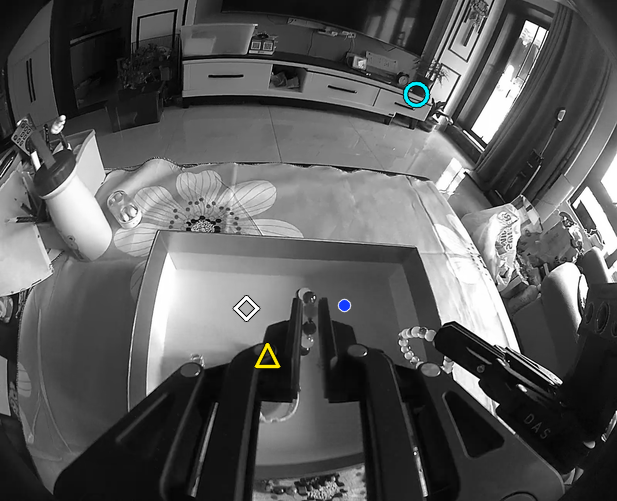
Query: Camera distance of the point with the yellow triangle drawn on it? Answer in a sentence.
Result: The point with the yellow triangle drawn on it appears at a camera distance of 7.7 cm.
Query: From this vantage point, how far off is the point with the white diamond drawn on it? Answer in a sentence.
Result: Seen from the camera, the point with the white diamond drawn on it lies at a depth of 24.1 cm.
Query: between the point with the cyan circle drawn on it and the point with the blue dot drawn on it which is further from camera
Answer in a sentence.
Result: Comparing the point with the blue dot drawn on it and the point with the cyan circle drawn on it, the more distant object is the point with the cyan circle drawn on it.
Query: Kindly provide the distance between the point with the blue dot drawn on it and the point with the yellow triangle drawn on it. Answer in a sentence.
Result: The point with the yellow triangle drawn on it lies at a distance from the point with the blue dot drawn on it of about 20.1 cm.
